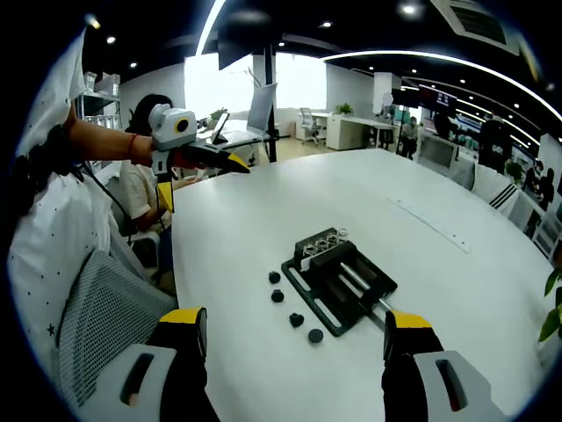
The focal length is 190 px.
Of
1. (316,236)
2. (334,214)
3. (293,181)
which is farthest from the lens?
(293,181)

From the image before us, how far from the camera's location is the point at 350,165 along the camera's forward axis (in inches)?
28.73

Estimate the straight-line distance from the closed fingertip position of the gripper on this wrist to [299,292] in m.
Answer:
0.148

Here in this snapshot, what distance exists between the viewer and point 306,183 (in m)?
0.582

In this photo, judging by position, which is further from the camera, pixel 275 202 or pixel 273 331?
pixel 275 202

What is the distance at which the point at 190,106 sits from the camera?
3073mm

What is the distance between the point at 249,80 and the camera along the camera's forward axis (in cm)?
333.0

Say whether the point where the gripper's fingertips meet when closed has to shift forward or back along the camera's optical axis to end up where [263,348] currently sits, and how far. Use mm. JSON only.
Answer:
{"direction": "forward", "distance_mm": 72}

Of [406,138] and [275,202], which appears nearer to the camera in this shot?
[275,202]

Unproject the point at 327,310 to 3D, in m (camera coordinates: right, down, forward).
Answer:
(0.052, 0.122, 0.240)

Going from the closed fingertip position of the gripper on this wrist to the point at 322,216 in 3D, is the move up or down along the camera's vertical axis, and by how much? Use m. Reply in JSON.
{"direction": "up", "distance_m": 0.078}

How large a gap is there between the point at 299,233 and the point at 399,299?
232 millimetres

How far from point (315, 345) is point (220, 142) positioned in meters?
0.779

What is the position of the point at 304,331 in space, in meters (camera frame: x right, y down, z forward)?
(0.019, 0.143, 0.217)

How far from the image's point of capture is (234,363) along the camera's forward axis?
0.178m

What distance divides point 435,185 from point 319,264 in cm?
72.6

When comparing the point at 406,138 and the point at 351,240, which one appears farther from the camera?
the point at 406,138

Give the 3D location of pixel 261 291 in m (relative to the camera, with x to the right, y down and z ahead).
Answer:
(-0.044, 0.104, 0.271)

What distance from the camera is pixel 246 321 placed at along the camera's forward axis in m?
0.229

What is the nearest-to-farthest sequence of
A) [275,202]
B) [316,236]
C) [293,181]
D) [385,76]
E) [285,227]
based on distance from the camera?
[316,236] < [285,227] < [275,202] < [293,181] < [385,76]

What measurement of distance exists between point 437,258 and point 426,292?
0.349 ft

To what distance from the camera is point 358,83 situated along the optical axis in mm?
4503

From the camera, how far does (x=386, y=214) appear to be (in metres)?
0.436

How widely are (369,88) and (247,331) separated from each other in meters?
7.160

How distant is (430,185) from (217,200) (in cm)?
81.9

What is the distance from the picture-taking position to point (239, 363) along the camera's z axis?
0.179 m

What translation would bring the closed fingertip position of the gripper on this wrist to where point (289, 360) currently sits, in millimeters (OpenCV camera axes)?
(-5, 106, 59)
